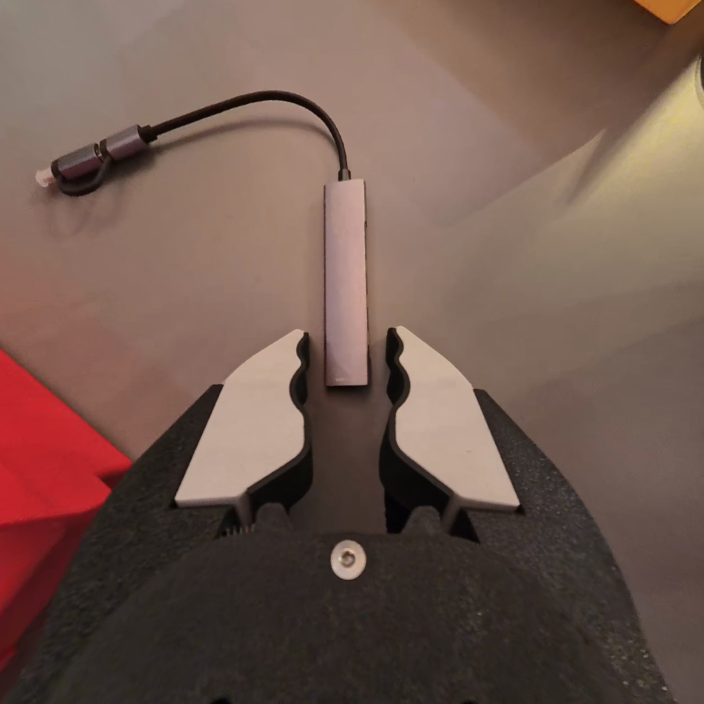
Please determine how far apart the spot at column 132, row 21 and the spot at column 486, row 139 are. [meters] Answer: 0.226
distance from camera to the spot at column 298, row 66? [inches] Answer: 6.8
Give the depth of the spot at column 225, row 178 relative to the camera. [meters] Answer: 0.163
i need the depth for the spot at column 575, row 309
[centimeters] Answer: 14.7
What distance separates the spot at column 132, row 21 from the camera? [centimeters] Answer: 18.1
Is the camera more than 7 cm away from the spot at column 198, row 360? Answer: yep
